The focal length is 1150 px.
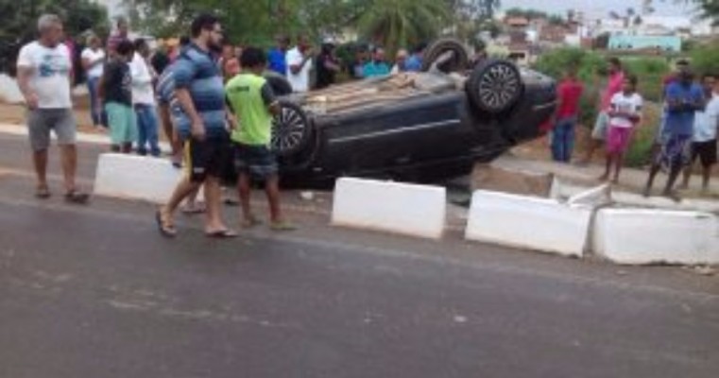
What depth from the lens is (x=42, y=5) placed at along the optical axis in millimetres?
26750

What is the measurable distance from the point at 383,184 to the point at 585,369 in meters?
4.07

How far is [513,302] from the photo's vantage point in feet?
24.8

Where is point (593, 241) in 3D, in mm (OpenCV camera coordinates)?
(1945, 435, 9578)

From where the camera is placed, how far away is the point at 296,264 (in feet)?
27.2

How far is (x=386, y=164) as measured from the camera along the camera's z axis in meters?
12.0

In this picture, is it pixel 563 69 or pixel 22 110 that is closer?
pixel 22 110

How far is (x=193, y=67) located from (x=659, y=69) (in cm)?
3166

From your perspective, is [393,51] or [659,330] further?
[393,51]

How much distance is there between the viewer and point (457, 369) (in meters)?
6.01

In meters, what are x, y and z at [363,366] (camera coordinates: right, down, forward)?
(0.02, 0.92, 5.97)

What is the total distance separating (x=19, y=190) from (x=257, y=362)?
18.6ft

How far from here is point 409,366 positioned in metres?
6.02

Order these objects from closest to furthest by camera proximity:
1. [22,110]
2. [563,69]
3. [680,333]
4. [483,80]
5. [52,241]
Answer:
[680,333]
[52,241]
[483,80]
[22,110]
[563,69]

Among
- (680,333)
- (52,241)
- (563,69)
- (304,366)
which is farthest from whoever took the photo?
(563,69)

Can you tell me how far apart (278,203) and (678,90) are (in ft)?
20.9

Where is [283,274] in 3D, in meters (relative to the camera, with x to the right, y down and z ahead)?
(-0.52, 0.59, 7.92)

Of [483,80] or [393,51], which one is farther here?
[393,51]

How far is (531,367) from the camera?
616 cm

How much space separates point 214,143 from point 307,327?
268cm

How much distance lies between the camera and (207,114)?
885 cm

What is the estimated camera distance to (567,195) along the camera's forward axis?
1394 cm

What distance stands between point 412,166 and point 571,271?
12.0 feet
